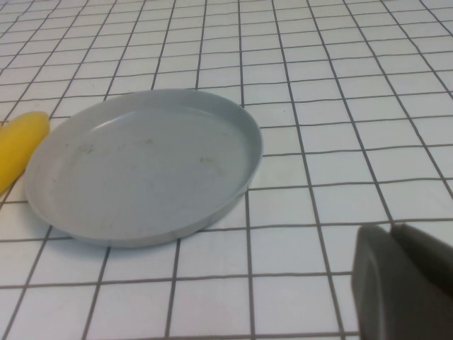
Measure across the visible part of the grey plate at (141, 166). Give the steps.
Real size: about 17.6 cm
Edge pixels: (24, 183), (262, 154)
Apparent size = sqrt((262 - 24)^2 + (183 - 154)^2) = 240 px
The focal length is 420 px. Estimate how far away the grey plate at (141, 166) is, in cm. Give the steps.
Depth = focal length * real size / apparent size = 420 * 17.6 / 240 = 30.8 cm
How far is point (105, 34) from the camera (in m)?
0.549
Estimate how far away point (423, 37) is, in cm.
47.2
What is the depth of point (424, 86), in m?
0.398
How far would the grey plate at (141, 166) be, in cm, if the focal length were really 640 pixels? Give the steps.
Depth = focal length * real size / apparent size = 640 * 17.6 / 240 = 46.9 cm
